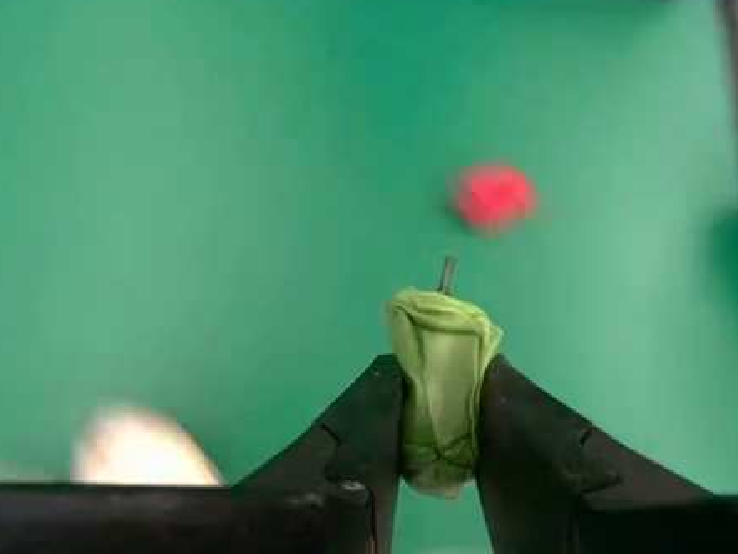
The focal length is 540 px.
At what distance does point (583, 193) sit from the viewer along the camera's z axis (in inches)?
11.86

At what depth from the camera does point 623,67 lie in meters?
0.334

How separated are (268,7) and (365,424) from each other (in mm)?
266

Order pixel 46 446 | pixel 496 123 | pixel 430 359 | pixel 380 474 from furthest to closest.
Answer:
pixel 496 123 → pixel 46 446 → pixel 430 359 → pixel 380 474

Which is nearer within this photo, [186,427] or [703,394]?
[186,427]

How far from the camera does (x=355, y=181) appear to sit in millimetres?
267

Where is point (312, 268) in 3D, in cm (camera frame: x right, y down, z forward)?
(-2.6, -0.4, 25.0)

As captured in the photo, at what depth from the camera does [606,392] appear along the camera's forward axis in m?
0.272

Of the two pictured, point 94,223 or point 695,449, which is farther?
point 695,449

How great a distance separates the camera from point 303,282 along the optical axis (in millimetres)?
248

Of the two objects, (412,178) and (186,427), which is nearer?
(186,427)

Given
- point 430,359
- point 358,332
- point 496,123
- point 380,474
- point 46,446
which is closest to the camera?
point 380,474

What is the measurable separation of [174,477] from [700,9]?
428 mm

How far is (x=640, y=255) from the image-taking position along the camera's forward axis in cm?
30.0

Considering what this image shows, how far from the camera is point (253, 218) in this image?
249 millimetres

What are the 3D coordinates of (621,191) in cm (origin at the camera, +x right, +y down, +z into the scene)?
(14.4, -4.9, 30.9)

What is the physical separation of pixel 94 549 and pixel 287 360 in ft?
0.668

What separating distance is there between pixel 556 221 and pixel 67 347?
0.792ft

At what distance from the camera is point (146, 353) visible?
22.3 cm

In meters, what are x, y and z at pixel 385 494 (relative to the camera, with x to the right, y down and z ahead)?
(0.002, 0.031, 0.076)

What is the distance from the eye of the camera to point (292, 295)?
0.802 feet

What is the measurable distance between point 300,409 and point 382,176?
0.392 ft

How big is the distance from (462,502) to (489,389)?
0.175m
